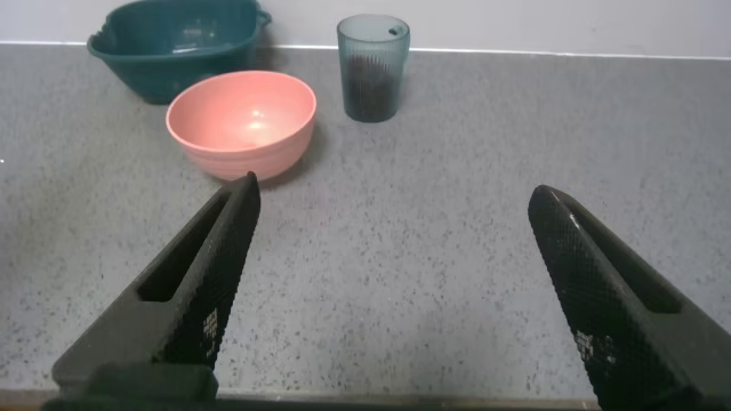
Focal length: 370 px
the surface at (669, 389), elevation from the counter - 20.3 cm
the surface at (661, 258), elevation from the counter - 0.0 cm
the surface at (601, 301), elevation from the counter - 19.6 cm
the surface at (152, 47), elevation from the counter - 3.1 cm
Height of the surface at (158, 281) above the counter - 20.0 cm
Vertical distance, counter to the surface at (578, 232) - 19.8 cm
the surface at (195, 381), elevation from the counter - 20.7 cm
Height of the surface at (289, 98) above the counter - 5.2 cm
